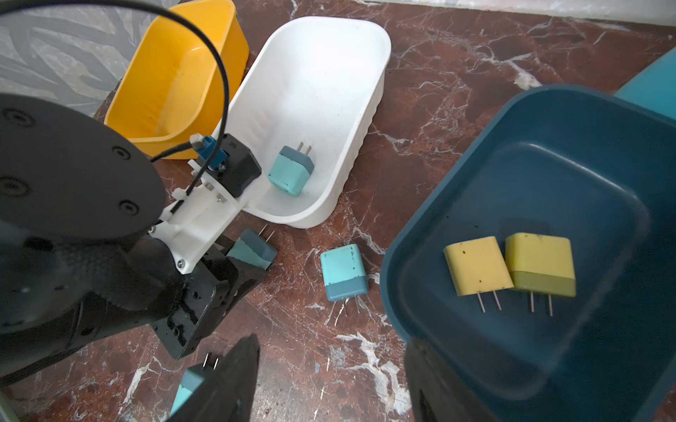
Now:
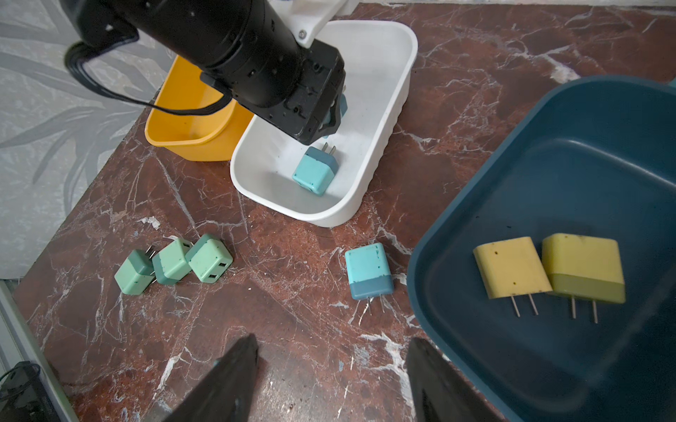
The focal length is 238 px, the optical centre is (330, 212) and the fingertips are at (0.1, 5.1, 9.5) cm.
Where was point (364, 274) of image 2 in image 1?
[339, 275]
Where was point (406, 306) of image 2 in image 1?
[381, 305]
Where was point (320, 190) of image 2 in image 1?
[295, 190]
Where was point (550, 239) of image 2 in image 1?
[512, 238]
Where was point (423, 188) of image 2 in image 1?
[397, 188]
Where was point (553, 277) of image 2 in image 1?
[514, 274]
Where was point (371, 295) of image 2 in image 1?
[347, 296]
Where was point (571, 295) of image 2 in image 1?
[530, 291]
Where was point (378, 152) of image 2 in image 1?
[353, 152]
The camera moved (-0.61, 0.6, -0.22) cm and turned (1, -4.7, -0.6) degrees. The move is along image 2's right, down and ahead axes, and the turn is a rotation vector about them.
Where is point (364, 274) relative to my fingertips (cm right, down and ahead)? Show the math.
Same point in image 1: (339, 275)
Lens distortion: small
With the camera's turn undone = (339, 275) rotated by (-1, 4.7, 0.6) degrees = (358, 280)
Disparity in x = 358 - 364 = -6 px, too small to triangulate
Depth by eye: about 23.3 cm
Right of the camera: about 3.3 cm
Down from the camera: about 5.6 cm
Offset = (right, down, depth) - fingertips = (3.3, 5.6, 23.3) - (0.1, 5.1, 9.5) = (3.2, 0.5, 13.8) cm
If I closed now, would that point be between the fingertips? no
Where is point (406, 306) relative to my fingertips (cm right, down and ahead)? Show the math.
Same point in image 1: (381, 305)
Lens distortion: small
With the camera's turn undone = (381, 305) rotated by (-1, 4.7, 0.6) degrees = (401, 313)
Disparity in y = 313 - 306 = 7 px, too small to triangulate
Depth by eye: about 23.7 cm
Right of the camera: about 7.7 cm
Down from the camera: about 8.7 cm
Offset = (right, down, depth) - fingertips = (7.7, 8.7, 23.7) - (0.1, 5.1, 9.5) = (7.6, 3.6, 14.2) cm
If I closed now, would that point be between the fingertips? no
